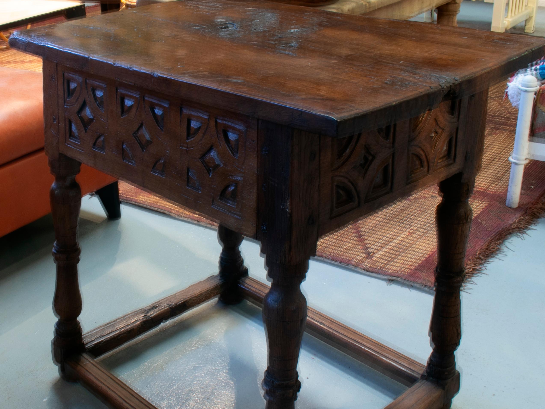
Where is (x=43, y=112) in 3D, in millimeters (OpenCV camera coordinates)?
(-472, -190, 1491)

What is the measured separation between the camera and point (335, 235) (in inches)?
90.1

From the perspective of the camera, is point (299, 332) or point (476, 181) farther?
point (476, 181)

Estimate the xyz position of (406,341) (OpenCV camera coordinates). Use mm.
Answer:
(313, 325, 1766)

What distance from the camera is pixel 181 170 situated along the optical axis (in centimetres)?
113

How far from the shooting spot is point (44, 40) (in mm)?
1274

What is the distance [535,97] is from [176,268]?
49.1 inches

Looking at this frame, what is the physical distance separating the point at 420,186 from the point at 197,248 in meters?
1.12

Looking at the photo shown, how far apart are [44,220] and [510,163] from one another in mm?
1691

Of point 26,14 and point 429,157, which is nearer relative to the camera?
point 429,157

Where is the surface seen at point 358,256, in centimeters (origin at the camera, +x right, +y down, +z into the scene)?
(25, 15, 215)

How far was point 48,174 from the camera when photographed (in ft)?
6.84

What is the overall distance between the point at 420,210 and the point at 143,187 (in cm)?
143

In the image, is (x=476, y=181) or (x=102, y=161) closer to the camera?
(x=102, y=161)

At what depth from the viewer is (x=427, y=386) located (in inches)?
58.6

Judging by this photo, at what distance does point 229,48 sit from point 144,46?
0.47ft

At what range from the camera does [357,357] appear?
1.67m

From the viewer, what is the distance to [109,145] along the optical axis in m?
1.25

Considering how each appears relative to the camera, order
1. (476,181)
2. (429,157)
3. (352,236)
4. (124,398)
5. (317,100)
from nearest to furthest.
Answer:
1. (317,100)
2. (429,157)
3. (124,398)
4. (352,236)
5. (476,181)

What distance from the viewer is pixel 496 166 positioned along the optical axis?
2.80m

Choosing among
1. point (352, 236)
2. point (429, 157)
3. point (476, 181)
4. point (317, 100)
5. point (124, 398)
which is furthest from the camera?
point (476, 181)

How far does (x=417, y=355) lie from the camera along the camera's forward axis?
172 centimetres

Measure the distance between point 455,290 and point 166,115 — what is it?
66 centimetres
